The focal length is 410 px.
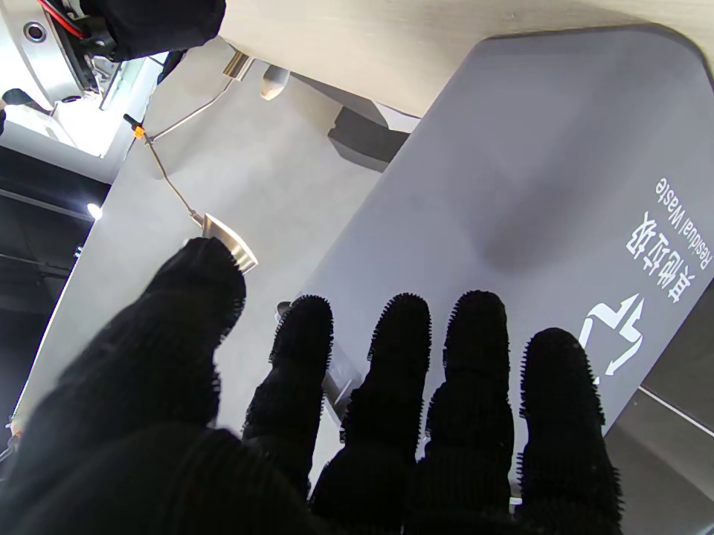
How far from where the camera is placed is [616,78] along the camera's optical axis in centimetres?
19.9

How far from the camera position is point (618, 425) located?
0.400 m

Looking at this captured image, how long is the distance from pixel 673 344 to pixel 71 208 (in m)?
5.916

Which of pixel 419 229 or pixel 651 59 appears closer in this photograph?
pixel 651 59

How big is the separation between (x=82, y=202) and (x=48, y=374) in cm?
478.1

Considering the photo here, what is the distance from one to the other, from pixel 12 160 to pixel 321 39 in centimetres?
610.9

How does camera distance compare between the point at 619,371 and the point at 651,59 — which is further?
the point at 619,371

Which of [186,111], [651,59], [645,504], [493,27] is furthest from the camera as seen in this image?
[186,111]

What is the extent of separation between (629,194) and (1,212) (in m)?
5.806

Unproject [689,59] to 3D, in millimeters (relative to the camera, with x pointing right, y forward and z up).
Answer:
(151, 191, 95)

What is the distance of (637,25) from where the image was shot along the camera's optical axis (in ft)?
0.649

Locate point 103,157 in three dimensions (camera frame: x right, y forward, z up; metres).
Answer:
(-3.271, 5.141, 1.413)

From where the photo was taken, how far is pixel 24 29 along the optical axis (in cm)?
25.2

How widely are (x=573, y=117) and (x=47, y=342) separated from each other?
127.0cm

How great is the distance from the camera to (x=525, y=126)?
22.8 cm

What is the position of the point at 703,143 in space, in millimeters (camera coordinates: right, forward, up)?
(177, 214, 64)

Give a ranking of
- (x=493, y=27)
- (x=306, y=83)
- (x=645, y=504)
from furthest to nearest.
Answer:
1. (x=306, y=83)
2. (x=645, y=504)
3. (x=493, y=27)

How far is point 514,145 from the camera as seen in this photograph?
9.07 inches

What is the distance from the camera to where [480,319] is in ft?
0.436

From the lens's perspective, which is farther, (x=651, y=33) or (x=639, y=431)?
(x=639, y=431)

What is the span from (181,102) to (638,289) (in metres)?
0.951

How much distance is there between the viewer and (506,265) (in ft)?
0.690

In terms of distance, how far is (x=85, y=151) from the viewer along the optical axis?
5.172m
